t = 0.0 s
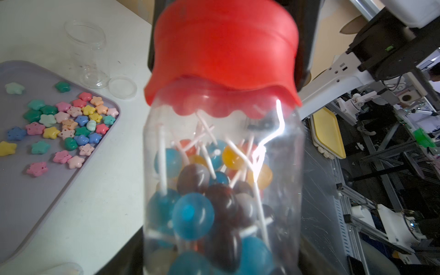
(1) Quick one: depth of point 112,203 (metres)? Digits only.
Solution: 0.29
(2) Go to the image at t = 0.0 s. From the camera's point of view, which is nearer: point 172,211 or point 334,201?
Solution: point 172,211
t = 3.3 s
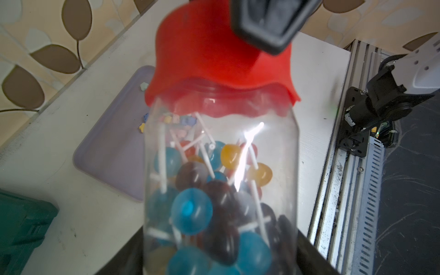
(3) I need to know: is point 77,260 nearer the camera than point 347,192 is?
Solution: yes
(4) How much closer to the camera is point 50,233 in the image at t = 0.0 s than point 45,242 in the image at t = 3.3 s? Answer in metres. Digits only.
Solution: 0.06
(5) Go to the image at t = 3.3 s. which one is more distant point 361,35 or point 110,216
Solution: point 361,35
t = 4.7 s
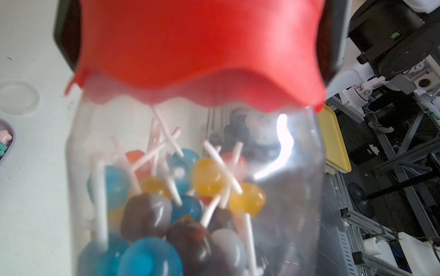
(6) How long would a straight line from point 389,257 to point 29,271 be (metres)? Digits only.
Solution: 0.96
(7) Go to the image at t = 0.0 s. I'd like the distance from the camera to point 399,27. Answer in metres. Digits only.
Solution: 0.27
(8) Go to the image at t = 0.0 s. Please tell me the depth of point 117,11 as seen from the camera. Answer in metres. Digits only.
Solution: 0.53
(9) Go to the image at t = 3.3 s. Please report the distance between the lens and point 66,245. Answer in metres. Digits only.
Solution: 0.30
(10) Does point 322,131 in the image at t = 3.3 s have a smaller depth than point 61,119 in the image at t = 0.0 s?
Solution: no
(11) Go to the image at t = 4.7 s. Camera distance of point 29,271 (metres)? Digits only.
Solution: 0.26
